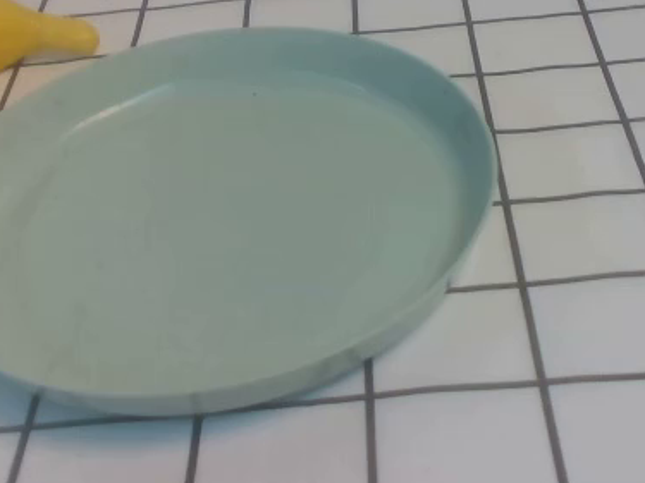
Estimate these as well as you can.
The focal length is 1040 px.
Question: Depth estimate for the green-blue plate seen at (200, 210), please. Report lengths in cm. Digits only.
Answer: 36.6

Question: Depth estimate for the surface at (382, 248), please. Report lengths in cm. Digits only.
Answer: 33.9

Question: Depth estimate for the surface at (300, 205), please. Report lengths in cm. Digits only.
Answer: 36.0

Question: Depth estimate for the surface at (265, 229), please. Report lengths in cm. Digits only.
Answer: 35.4

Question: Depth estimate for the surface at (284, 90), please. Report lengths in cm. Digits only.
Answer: 41.4

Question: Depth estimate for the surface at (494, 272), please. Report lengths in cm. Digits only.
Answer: 32.8

